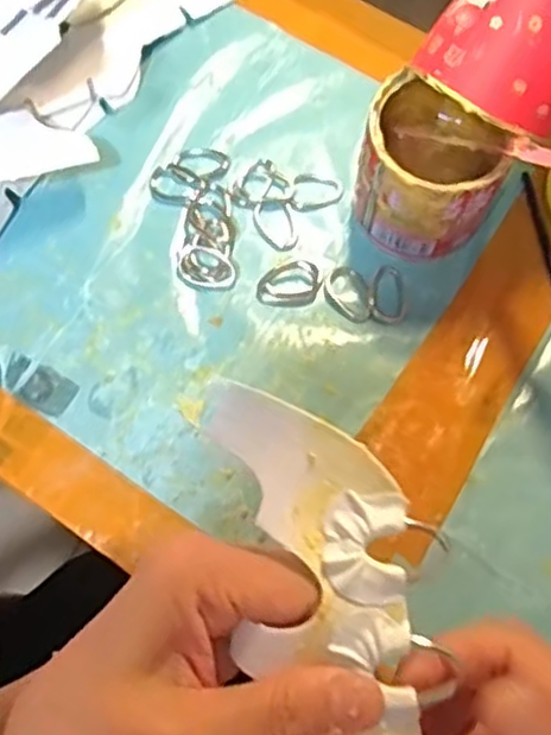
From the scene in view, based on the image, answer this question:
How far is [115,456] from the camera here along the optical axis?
366 mm

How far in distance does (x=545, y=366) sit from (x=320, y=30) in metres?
0.218

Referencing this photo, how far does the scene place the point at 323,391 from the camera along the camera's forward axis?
0.375 m

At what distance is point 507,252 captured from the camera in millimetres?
397

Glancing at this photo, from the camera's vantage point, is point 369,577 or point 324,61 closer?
point 369,577

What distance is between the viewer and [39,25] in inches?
13.77

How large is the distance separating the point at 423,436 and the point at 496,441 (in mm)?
33

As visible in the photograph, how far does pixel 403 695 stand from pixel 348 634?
2.1 centimetres

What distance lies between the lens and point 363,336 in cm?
38.4

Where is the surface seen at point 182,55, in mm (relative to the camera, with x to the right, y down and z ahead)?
(-51, -169, 423)

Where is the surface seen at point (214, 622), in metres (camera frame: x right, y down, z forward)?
(-0.018, 0.073, 0.234)

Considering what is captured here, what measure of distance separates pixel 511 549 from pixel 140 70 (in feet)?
0.987

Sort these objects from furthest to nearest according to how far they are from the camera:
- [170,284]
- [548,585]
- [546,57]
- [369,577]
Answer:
1. [170,284]
2. [548,585]
3. [546,57]
4. [369,577]

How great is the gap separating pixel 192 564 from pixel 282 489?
0.034 metres

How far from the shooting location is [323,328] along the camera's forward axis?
1.260 feet

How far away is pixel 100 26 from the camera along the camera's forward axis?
40.3 cm

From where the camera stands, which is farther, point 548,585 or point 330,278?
point 330,278

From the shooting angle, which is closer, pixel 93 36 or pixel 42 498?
pixel 42 498

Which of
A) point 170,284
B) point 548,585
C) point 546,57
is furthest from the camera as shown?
point 170,284

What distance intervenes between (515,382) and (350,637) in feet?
0.607

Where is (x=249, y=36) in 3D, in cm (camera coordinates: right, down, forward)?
(-1.4, -18.1, 42.8)

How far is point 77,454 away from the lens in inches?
14.36

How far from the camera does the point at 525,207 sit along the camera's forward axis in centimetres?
40.3
